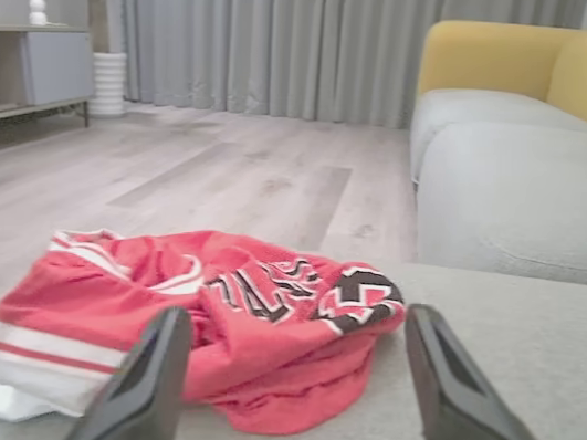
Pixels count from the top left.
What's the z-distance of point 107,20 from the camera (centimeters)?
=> 331.3 cm
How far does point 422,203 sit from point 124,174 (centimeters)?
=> 126.8 cm
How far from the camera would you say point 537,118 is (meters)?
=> 1.805 m
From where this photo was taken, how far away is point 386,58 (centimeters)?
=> 370.7 cm
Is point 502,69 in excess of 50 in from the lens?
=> yes
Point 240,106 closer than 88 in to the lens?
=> no
